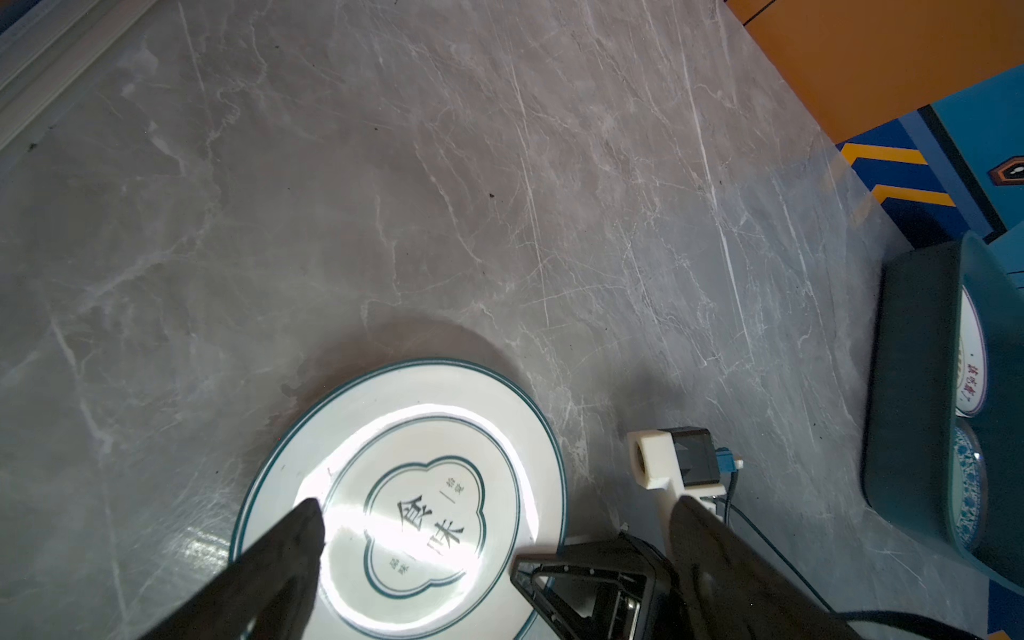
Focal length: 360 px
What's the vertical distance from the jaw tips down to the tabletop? The drop is 137 mm.
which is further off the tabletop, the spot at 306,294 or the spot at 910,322 It's the spot at 910,322.
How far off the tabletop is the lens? It's 228 mm up.
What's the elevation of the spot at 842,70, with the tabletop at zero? It's 36 mm up.
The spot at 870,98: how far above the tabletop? Its height is 41 mm.
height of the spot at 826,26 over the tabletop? It's 44 mm up.
